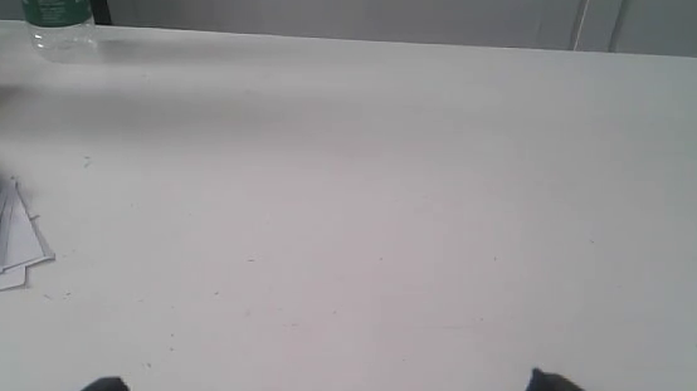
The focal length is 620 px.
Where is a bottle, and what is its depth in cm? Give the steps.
Location: (58, 11)
Edge pixels: (28, 23), (90, 12)
Size in the image = sqrt((90 - 28)^2 + (23 - 12)^2) = 63 px
Physical size ≈ 5.7 cm
Distance = focal length * physical size / size in the image = 620 * 5.7 / 63 = 56.1 cm
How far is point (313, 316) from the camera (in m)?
0.323
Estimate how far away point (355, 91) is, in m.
0.580
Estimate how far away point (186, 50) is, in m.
0.667
